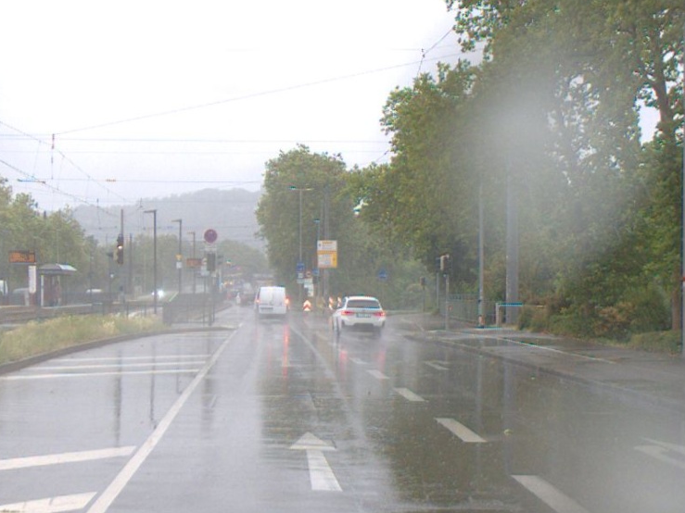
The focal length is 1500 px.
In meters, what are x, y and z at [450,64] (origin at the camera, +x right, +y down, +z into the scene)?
(3.35, -5.69, 46.65)

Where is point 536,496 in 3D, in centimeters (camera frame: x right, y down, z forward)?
(149, 177, 1152)

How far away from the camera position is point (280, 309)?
76.2 meters

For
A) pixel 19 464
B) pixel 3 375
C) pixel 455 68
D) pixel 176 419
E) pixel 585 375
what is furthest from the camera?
pixel 455 68

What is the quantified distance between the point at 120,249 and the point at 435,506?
5117 cm

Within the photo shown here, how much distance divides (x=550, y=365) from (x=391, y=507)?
20597 millimetres

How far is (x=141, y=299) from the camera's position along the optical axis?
5931 cm

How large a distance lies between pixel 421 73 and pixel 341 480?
34.7 metres

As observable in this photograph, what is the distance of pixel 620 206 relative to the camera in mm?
47132

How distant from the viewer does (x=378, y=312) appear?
54603 millimetres

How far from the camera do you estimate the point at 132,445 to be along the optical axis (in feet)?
48.0

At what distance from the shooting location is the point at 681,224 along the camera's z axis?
3670 centimetres

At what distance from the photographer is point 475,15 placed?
4796 cm

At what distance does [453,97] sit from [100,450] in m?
32.7

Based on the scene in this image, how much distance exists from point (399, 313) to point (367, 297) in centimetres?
140

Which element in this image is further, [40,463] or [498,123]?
[498,123]

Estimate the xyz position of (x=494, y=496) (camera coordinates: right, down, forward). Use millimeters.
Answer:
(1167, 1756, 11467)

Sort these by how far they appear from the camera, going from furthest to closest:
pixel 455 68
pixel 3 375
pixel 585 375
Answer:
pixel 455 68, pixel 585 375, pixel 3 375

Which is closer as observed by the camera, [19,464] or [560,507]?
[560,507]

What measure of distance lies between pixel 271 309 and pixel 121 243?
16353mm

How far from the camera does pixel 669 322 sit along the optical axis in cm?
4019

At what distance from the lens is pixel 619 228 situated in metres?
47.5

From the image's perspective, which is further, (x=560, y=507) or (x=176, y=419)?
(x=176, y=419)
